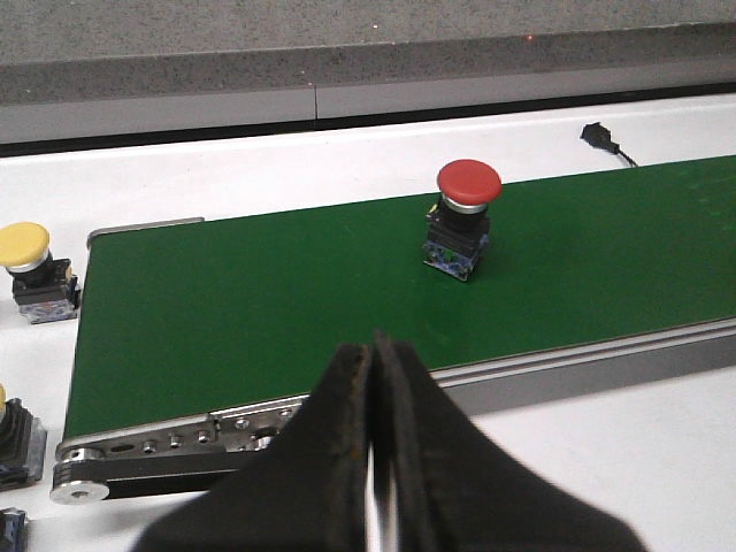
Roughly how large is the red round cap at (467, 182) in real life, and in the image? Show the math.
True span ≈ 3.6 cm
Edge pixels: (437, 182), (500, 182)
Span in the image = 500 − 437 = 63 px
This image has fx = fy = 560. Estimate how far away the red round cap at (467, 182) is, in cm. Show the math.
Depth = focal length × true span ÷ span in the image = 560 × 3.6 ÷ 63 = 32.0 cm
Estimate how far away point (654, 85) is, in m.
0.644
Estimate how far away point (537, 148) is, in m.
0.588
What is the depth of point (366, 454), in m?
0.089
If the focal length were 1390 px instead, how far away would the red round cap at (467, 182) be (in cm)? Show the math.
Depth = focal length × true span ÷ span in the image = 1390 × 3.6 ÷ 63 = 79.4 cm
